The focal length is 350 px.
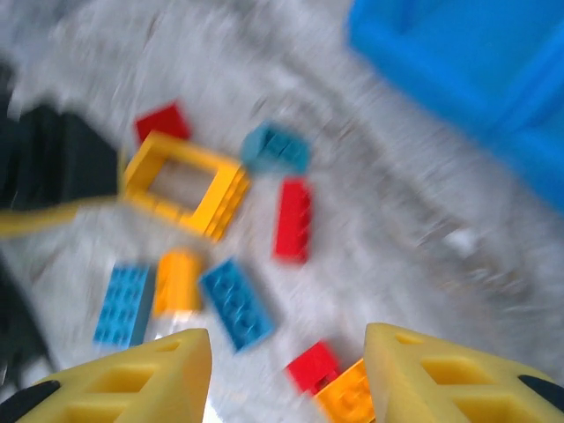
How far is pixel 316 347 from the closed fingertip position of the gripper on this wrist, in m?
0.142

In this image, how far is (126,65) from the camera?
1.287 ft

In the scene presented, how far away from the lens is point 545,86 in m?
0.209

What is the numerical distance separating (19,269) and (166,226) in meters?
0.146

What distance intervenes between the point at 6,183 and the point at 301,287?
196 mm

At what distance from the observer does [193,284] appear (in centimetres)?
26.1

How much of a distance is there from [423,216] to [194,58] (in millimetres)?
293

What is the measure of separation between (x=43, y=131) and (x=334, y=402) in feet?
0.756

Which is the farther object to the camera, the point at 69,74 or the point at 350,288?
the point at 69,74

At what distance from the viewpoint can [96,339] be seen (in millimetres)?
261

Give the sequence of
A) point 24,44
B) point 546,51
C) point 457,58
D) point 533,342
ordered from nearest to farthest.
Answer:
point 546,51, point 533,342, point 457,58, point 24,44

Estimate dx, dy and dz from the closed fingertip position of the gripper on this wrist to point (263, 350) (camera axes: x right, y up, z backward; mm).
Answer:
(-16, -69, -164)

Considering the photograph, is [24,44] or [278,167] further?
[24,44]

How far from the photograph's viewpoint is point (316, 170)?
306 mm

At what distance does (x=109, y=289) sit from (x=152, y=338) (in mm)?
52

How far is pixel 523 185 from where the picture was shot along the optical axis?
0.272 metres

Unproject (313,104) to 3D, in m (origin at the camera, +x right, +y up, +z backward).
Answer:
(0.029, 0.104, -0.332)

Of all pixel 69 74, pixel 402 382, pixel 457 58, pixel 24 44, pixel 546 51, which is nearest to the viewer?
pixel 402 382

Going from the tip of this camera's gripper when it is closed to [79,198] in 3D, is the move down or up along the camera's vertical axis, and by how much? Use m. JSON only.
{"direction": "up", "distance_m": 0.042}

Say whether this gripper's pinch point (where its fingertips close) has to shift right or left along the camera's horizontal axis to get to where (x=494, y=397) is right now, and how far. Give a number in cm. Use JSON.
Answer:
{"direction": "right", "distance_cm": 3.5}

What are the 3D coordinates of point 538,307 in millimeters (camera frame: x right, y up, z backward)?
(180, -67, -240)

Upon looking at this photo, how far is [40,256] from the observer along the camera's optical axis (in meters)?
0.318

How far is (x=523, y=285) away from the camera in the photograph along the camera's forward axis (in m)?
0.246

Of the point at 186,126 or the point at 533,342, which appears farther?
the point at 186,126

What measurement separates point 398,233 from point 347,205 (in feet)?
0.153

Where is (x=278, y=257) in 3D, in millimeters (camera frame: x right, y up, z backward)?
(-3, -33, -251)

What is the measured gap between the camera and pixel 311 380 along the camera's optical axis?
21.8 centimetres
